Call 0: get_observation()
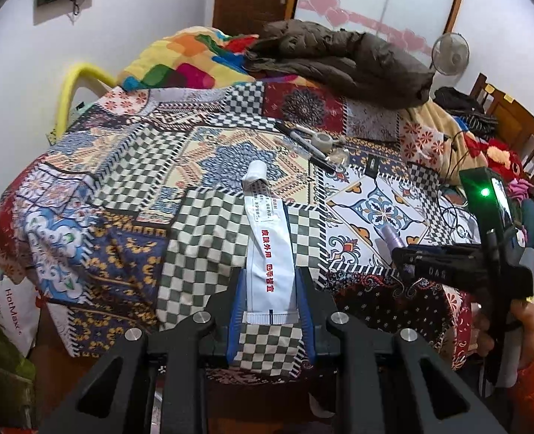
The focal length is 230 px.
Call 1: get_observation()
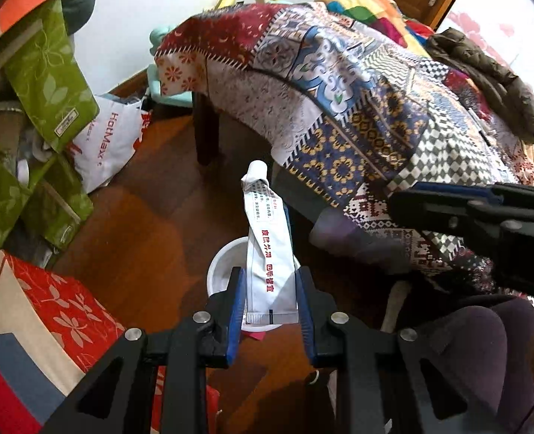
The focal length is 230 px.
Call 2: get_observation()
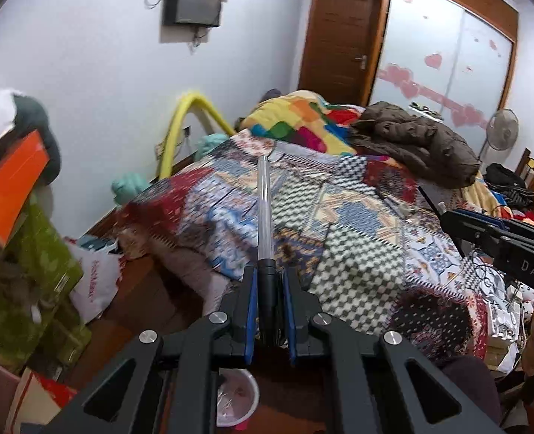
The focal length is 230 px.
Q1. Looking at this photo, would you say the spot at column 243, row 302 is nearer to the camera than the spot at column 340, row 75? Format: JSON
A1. {"result": true}

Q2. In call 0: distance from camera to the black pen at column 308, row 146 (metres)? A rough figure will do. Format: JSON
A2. {"result_m": 0.39}

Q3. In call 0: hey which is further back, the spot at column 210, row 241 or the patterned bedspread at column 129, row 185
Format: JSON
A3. {"result": "patterned bedspread at column 129, row 185"}

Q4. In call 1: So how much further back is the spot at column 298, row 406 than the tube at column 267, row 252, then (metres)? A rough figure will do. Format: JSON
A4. {"result_m": 0.35}

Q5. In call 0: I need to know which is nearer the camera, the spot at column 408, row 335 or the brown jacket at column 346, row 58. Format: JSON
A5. {"result": "spot at column 408, row 335"}

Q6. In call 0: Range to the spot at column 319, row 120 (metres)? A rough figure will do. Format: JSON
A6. {"result_m": 0.52}

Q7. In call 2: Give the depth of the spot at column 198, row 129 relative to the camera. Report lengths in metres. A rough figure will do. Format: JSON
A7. {"result_m": 1.46}

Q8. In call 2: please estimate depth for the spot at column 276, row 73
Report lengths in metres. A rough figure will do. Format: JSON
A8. {"result_m": 2.21}

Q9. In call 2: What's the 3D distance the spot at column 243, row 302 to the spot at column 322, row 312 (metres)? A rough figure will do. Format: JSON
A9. {"result_m": 0.03}

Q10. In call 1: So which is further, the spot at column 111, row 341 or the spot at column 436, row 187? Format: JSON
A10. {"result": "spot at column 111, row 341"}

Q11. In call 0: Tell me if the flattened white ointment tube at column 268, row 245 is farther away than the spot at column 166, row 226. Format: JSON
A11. {"result": false}

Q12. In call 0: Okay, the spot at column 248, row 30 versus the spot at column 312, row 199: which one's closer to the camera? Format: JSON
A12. {"result": "spot at column 312, row 199"}

